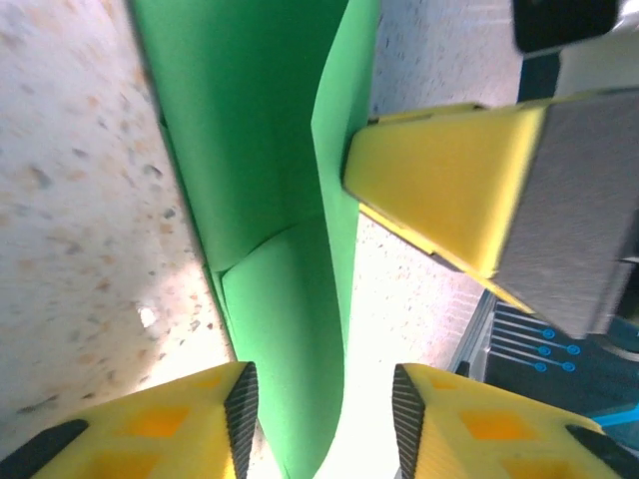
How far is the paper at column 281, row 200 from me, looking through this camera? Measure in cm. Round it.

It's 12 cm away.

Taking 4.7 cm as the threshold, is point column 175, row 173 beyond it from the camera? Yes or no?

Yes

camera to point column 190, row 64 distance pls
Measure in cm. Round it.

Close to 8 cm.

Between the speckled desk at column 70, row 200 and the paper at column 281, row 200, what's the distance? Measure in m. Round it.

Just about 0.06 m.

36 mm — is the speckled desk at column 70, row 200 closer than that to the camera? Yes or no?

No

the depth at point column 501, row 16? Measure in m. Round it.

0.33 m or so.

